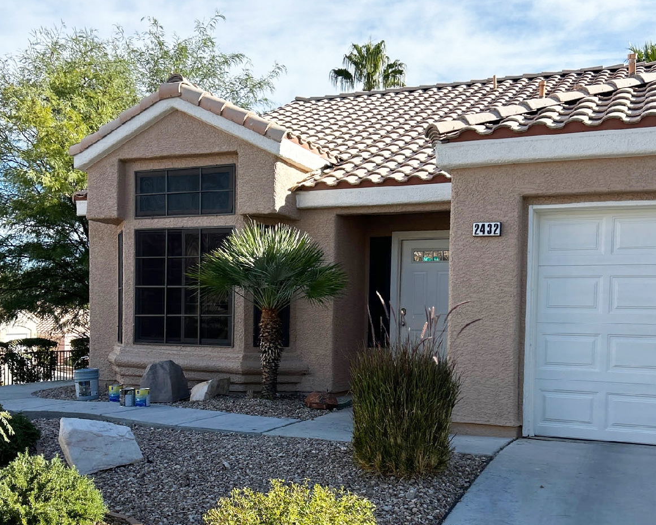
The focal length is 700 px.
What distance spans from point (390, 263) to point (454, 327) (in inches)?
140

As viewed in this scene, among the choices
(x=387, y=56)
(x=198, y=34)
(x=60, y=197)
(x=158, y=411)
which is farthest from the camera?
(x=387, y=56)

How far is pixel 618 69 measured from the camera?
12.0 metres

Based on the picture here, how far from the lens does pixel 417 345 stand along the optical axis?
5686 mm

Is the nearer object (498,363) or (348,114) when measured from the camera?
(498,363)

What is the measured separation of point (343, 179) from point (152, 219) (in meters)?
3.01

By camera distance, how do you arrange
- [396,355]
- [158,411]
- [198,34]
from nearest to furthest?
[396,355], [158,411], [198,34]

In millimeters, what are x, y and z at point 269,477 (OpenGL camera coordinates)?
(-473, -1753, -5657)

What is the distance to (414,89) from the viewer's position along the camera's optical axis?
1460cm

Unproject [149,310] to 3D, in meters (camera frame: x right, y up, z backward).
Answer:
(-2.70, -0.72, -10.60)

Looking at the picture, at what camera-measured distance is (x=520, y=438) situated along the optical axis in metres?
6.92

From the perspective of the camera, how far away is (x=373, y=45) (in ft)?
96.9

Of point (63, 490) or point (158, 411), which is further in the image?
point (158, 411)

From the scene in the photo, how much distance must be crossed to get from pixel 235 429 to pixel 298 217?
375 cm

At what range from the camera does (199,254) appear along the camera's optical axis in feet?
33.6

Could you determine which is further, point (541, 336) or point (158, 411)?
point (158, 411)

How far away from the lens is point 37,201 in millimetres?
16964

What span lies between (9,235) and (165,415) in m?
11.8

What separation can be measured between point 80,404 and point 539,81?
9.45 meters

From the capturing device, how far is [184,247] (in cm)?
1038

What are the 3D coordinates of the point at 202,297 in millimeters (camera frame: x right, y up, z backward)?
(-1836, -507, -10230)

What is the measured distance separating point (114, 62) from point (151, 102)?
11607mm

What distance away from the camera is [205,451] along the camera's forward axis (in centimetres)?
655
